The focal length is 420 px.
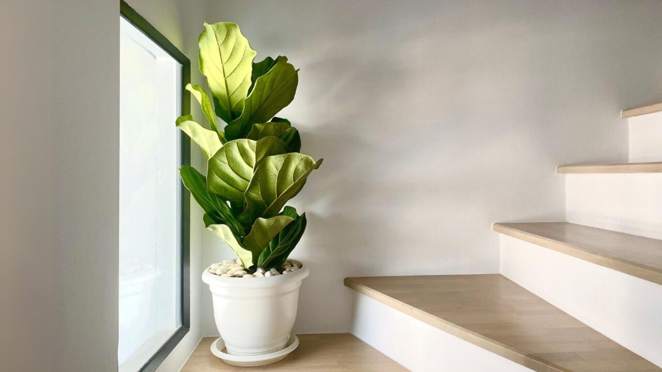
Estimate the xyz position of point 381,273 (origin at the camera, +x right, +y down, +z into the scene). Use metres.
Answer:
(0.25, 0.43, 2.07)

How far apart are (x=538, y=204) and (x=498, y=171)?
0.27 metres

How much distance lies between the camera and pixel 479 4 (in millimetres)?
2111

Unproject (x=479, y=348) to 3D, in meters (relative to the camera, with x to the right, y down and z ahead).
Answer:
(0.47, 0.52, 1.34)

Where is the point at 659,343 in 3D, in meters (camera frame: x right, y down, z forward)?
(0.88, 0.42, 1.12)

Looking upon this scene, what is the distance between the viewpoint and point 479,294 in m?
1.77

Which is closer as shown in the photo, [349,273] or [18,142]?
[18,142]

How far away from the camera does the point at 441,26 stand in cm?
209

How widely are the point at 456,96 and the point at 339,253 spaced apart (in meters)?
0.98

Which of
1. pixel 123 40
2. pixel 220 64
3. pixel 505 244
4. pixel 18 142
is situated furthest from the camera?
pixel 505 244

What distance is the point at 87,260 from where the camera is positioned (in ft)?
3.09

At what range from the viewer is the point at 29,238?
2.46 feet

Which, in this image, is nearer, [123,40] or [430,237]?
[123,40]

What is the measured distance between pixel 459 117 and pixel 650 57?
106 centimetres

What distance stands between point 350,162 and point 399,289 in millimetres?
643

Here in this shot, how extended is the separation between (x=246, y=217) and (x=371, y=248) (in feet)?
2.43

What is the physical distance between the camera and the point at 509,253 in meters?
2.00

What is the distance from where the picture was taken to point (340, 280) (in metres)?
2.05

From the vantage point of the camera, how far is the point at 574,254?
144cm

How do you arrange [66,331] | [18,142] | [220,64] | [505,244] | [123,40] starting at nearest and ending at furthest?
[18,142] → [66,331] → [123,40] → [220,64] → [505,244]

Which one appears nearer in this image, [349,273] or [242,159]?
[242,159]

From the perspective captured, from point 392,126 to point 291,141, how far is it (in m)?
0.58

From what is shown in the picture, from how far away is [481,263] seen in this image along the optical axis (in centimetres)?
211
